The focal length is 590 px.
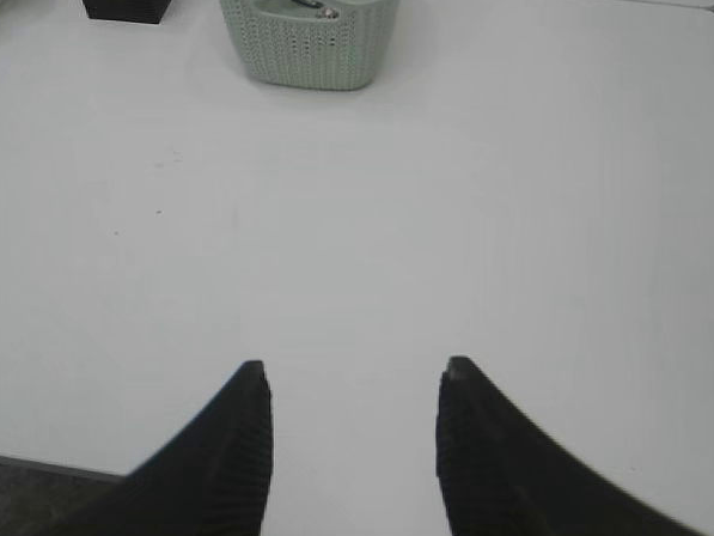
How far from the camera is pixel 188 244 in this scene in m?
0.419

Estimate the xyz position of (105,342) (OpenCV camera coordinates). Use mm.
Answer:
(-157, 47, 371)

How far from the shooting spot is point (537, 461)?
0.264ft

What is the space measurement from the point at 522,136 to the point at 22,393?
0.411 m

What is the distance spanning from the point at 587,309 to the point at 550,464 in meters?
0.341

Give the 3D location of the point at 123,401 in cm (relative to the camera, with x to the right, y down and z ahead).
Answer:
(-13.7, 7.8, 34.9)

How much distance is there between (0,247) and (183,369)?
0.169m

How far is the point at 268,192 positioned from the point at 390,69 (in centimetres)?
18.9

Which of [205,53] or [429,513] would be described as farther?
[205,53]

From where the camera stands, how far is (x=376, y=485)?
326 mm

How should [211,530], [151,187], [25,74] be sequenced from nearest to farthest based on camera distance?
[211,530]
[151,187]
[25,74]

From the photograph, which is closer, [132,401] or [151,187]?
[132,401]

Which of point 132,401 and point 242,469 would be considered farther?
point 132,401

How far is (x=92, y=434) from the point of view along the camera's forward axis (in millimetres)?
338

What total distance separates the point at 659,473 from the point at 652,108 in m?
0.333

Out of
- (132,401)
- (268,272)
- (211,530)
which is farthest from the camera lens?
(268,272)

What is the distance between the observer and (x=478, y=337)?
1.247 ft

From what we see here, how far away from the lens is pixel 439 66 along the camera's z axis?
552 mm

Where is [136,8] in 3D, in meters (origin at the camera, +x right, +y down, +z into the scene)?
(-0.215, -0.253, 0.571)

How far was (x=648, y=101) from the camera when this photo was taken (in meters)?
0.528

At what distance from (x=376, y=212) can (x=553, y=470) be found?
37.0 centimetres

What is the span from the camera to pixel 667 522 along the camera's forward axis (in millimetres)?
67

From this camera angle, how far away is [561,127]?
504 millimetres
